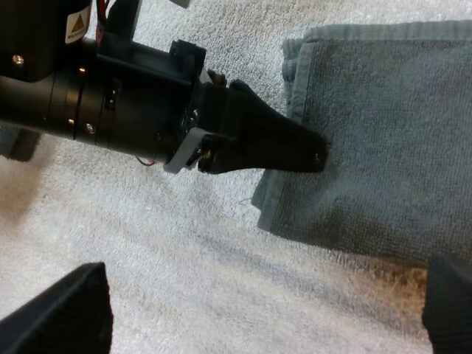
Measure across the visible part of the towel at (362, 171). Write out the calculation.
Actual size ≈ 15.5 cm
Edge pixels: (362, 26), (362, 254)
Size in the image = 254 - 26 = 228 px
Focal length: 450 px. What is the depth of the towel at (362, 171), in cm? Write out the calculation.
Depth = focal length * actual size / size in the image = 450 * 15.5 / 228 = 30.6 cm
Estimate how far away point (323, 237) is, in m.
0.294
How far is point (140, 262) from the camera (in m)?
0.363
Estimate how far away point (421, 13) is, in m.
0.294
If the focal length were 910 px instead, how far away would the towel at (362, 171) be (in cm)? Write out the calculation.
Depth = focal length * actual size / size in the image = 910 * 15.5 / 228 = 61.9 cm
